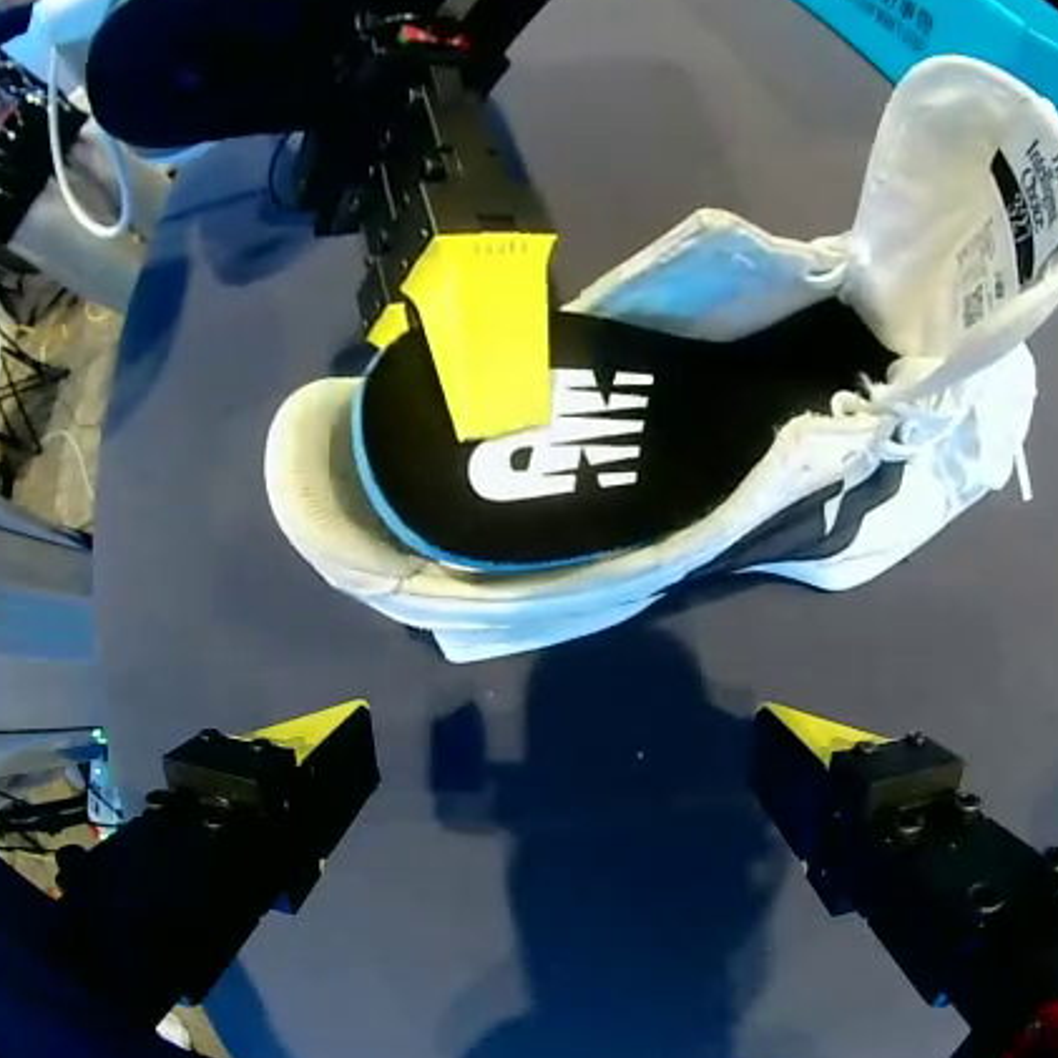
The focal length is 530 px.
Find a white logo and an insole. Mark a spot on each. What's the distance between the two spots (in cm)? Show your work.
White logo: at (526, 466), depth: about 10.3 cm
Insole: at (667, 418), depth: about 11.2 cm
Gap across the image: about 3.2 cm
Depth gap = 11.2 - 10.3 = 0.9 cm
Total distance = sqrt(gap across the image^2 + depth gap^2) = sqrt(3.2^2 + 0.9^2) = 3.3 cm
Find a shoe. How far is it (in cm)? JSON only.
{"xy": [722, 436], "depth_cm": 11.5}
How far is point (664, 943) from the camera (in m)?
0.169
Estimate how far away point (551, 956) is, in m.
0.171
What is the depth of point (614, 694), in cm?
19.6
